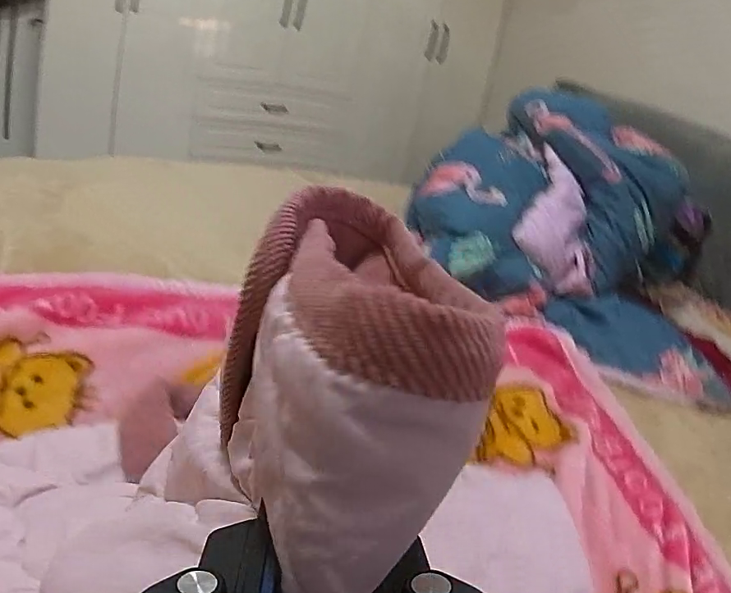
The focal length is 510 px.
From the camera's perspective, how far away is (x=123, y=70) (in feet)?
6.794

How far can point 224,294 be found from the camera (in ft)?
2.320

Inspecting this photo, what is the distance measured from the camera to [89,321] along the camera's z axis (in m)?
0.562

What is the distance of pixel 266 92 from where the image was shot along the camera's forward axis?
239.9cm

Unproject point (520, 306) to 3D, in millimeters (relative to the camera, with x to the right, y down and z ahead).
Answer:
(284, 13, 902)

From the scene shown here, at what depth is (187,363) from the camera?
55.4cm

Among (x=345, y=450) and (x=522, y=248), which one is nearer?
(x=345, y=450)

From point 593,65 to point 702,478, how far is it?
204.0 centimetres

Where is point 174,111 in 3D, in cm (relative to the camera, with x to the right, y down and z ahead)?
(-90.9, -94.1, 226.6)

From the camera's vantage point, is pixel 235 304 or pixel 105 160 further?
pixel 105 160

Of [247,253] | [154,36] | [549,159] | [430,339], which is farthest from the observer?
[154,36]

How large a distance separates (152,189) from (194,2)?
1.466m

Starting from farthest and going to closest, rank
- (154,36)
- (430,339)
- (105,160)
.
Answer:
(154,36)
(105,160)
(430,339)

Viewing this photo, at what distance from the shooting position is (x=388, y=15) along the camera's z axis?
240.9 cm

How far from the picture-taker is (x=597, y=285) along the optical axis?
3.330 feet

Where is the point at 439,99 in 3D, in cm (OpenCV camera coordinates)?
(43.9, -113.3, 273.6)

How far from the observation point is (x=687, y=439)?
710 mm

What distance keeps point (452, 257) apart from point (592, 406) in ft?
1.204

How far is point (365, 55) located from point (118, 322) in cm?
232.6

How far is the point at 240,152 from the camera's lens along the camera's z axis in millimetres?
2495

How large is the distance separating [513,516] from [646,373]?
612 mm

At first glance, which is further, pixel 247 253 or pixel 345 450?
pixel 247 253

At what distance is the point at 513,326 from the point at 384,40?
215.4cm
